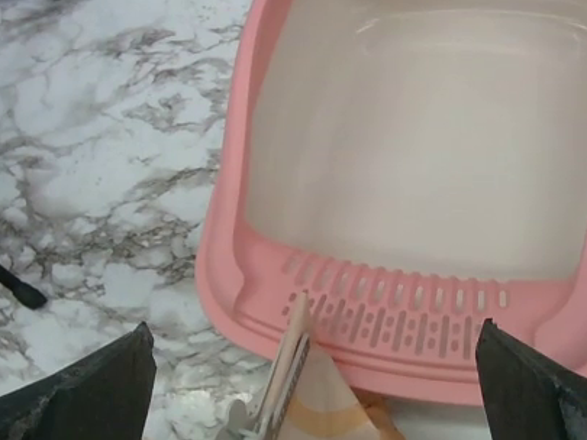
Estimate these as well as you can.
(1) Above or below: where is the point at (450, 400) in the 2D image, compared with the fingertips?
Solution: Below.
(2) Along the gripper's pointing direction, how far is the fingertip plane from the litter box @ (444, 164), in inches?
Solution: 10.9 in.
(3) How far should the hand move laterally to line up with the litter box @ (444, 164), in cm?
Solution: 9.4 cm right.
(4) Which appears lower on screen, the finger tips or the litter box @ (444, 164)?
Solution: The finger tips.
